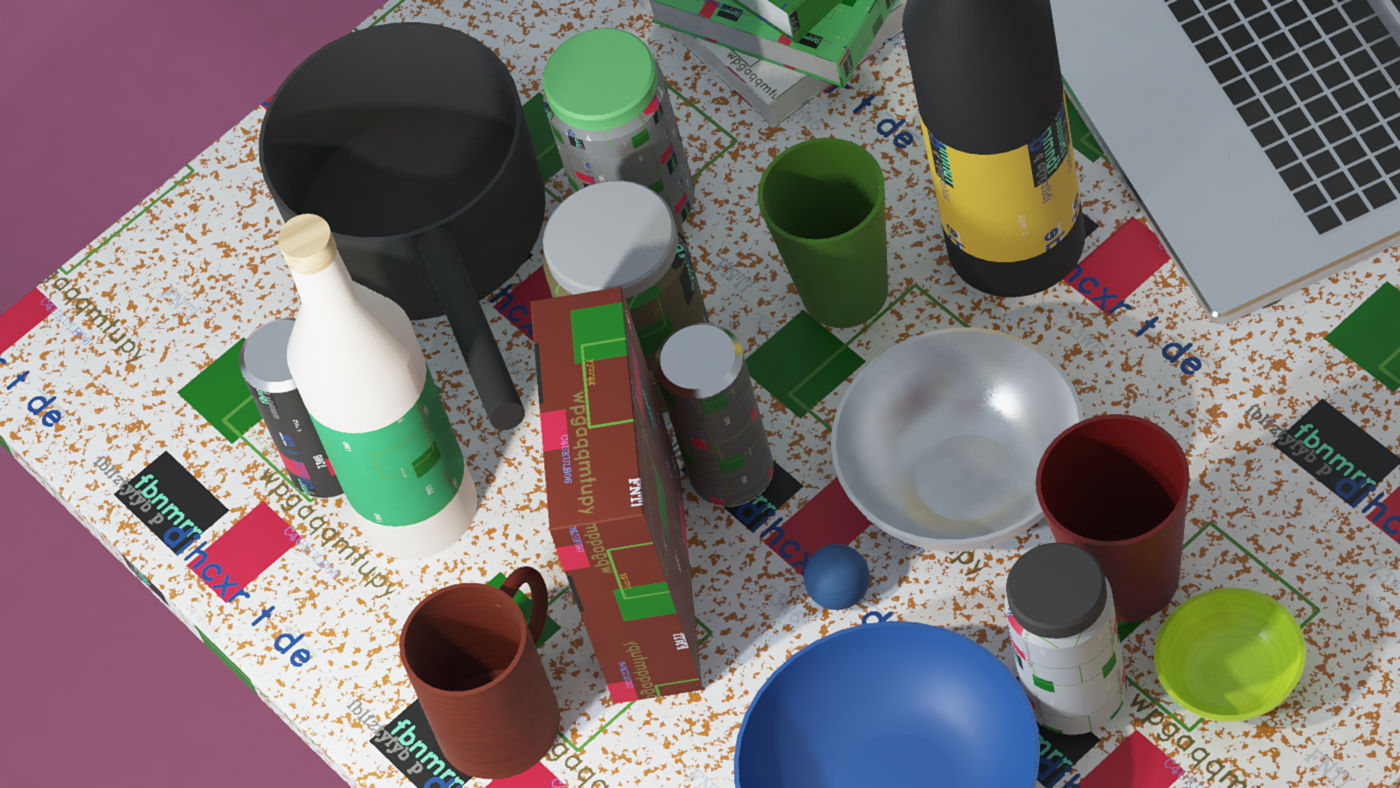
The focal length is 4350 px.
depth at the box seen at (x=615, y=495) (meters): 2.44
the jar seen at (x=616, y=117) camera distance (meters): 2.67
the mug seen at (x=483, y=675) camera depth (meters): 2.63
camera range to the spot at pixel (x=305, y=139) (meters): 2.83
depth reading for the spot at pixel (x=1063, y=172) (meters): 2.64
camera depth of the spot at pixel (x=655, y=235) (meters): 2.61
